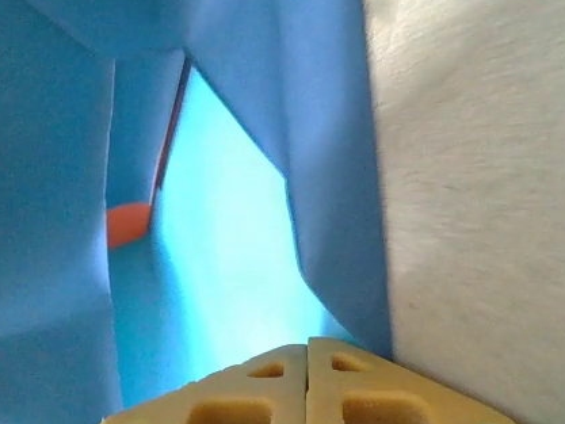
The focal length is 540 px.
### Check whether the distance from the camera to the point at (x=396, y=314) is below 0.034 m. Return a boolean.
false

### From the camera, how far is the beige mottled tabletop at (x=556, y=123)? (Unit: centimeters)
5.0 cm or so.

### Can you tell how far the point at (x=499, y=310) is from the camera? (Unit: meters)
Around 0.064 m.

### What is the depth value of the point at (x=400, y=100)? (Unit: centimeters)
I'd estimate 6.6 cm.

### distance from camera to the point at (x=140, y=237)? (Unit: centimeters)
I'd say 15.7 cm.

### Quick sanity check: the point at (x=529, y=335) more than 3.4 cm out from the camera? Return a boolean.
true

